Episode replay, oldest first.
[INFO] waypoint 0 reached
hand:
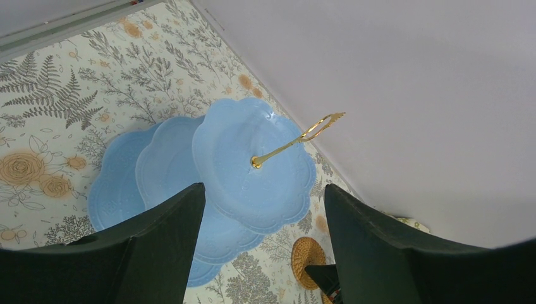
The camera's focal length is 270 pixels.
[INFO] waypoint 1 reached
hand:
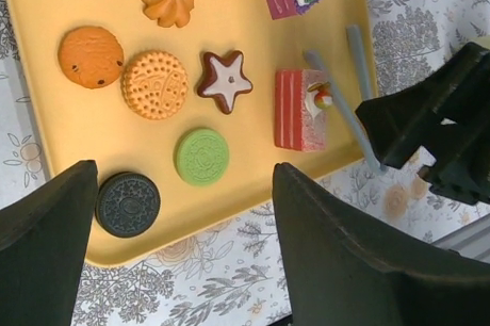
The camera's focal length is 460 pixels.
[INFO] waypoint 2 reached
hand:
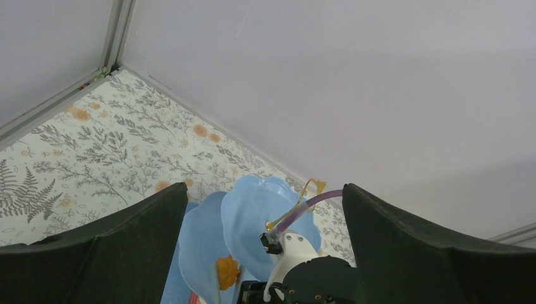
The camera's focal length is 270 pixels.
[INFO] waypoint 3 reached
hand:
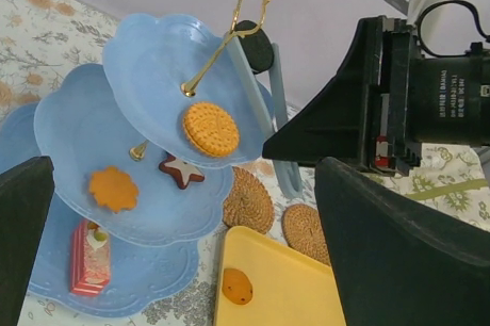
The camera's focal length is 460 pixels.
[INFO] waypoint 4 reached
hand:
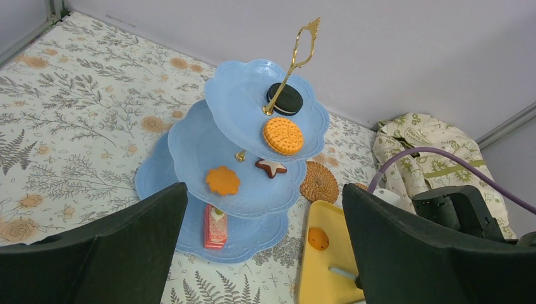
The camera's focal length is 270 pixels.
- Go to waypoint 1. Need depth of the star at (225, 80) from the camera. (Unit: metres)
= 0.350
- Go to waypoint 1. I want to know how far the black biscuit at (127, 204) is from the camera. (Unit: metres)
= 0.315
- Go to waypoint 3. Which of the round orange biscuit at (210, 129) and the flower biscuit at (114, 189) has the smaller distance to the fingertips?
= round orange biscuit
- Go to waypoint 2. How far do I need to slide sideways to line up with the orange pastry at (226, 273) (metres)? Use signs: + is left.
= 0.054
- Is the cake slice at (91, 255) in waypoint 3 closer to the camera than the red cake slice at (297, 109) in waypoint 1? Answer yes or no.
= no
